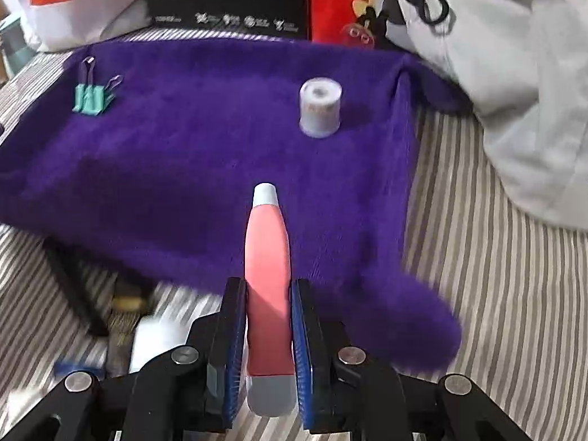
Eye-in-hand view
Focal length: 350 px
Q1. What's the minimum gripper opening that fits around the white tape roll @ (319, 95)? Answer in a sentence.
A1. The estimated width of the white tape roll @ (319, 95) is 2.7 centimetres.

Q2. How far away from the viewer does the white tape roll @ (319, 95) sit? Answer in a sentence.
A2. The depth of the white tape roll @ (319, 95) is 23.2 centimetres.

